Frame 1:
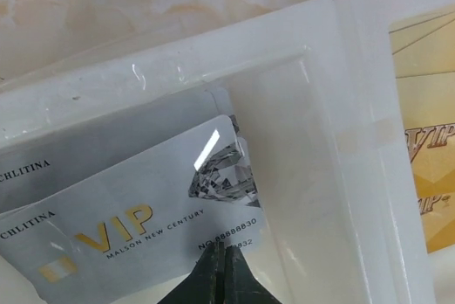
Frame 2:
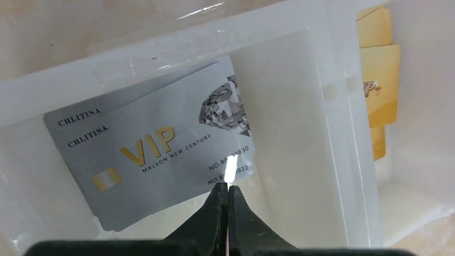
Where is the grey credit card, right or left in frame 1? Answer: left
